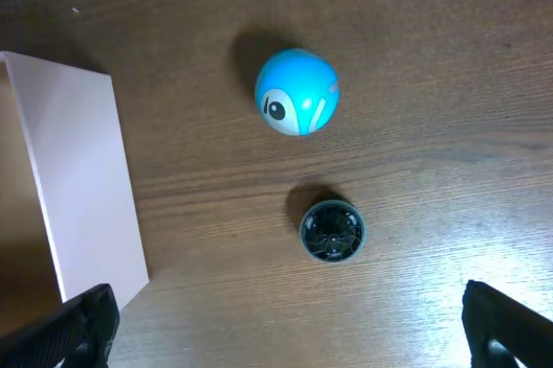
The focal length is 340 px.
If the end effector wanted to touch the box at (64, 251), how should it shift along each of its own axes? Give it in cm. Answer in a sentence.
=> Measured from the fingertips in gripper coordinates, the box at (64, 251) lies 13.6 centimeters left, 5.8 centimeters down and 10.0 centimeters forward.
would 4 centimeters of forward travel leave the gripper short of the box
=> Yes
